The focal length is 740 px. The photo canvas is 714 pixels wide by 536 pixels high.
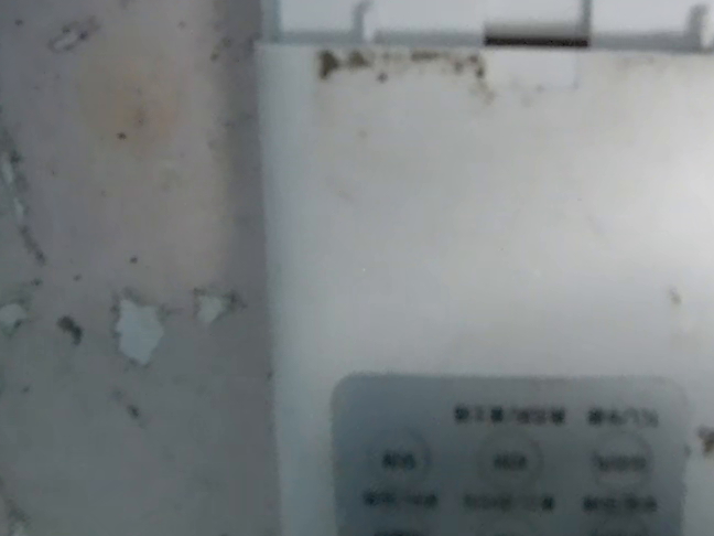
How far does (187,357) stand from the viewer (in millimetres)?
102

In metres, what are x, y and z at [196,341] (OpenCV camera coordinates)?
(-0.019, 0.008, 0.101)

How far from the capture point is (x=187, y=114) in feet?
0.304

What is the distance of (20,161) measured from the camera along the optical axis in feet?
0.327

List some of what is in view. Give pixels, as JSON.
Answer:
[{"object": "open remote control", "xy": [519, 191]}]

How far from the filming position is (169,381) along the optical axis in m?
0.103

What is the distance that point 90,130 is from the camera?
9.6 cm

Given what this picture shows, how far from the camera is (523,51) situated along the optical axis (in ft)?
0.242

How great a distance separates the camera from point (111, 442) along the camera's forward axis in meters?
0.108

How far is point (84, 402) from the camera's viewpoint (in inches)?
4.22
